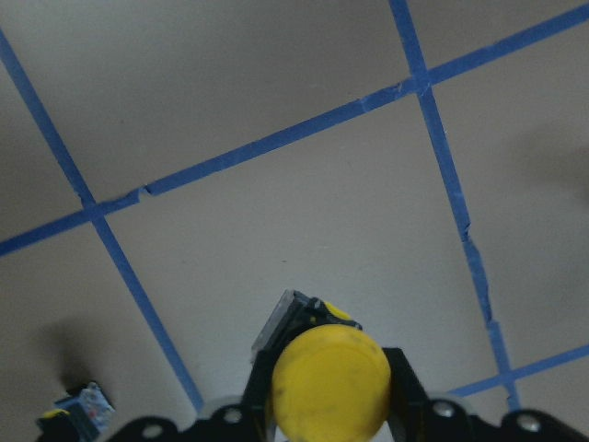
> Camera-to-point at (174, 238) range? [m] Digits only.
0.290
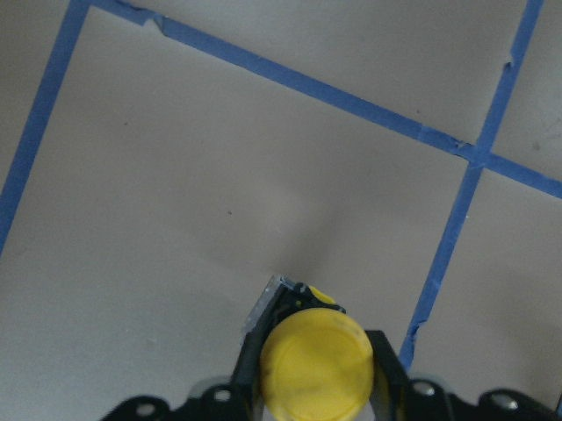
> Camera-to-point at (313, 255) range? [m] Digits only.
0.238
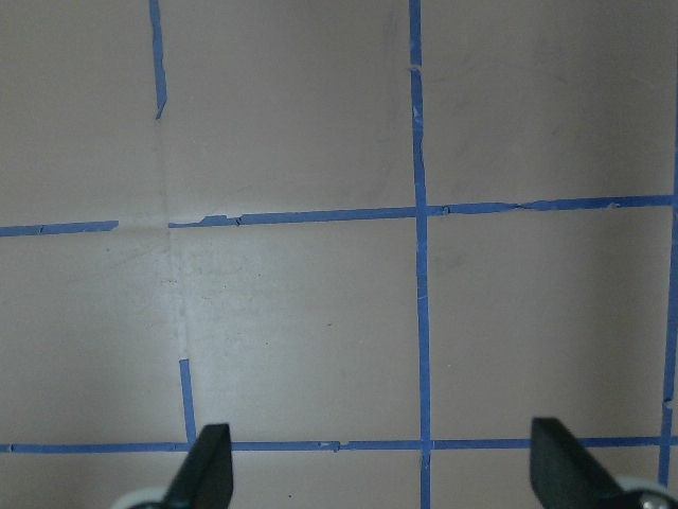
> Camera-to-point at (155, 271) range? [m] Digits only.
0.505
